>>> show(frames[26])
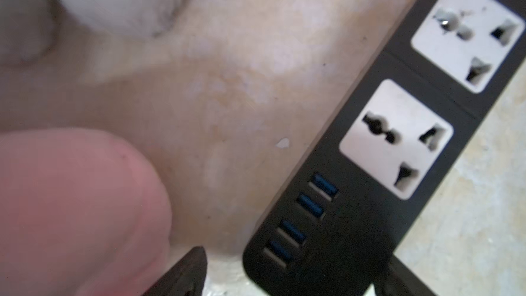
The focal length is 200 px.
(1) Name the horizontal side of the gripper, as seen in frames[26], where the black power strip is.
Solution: right
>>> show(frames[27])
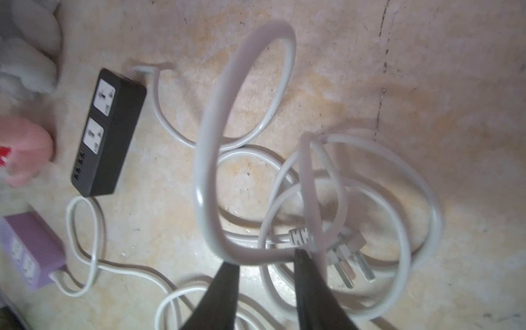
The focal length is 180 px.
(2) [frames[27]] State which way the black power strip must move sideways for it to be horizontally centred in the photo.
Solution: right
